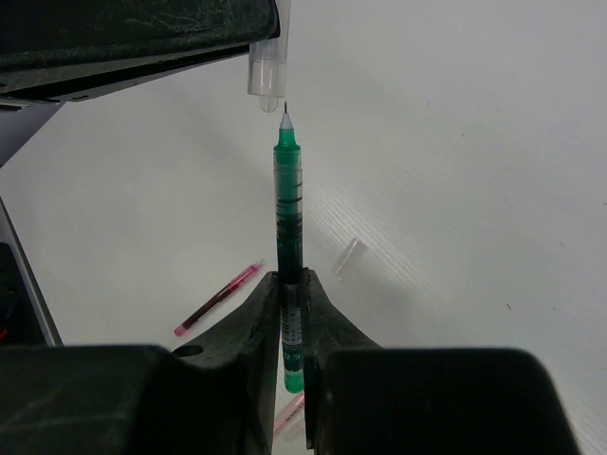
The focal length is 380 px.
The direct distance between point (392, 118) and the green pen at (288, 199) works out to 30 centimetres.
When point (459, 136) and the green pen at (288, 199) are compared by camera distance, the farther is point (459, 136).
Seen from the camera, point (496, 232) lies at a depth of 32 centimetres.
Of the spare cap at (349, 257) and the pale translucent pen cap at (263, 76), the one sitting further away is the spare cap.
The z-distance from the camera to point (14, 340) is 46 centimetres.
Point (392, 118) sits 39 centimetres from the camera.
As far as I can tell, point (584, 288) is 29 centimetres from the camera.
From where the picture was taken, point (146, 308) is about 42 centimetres away.
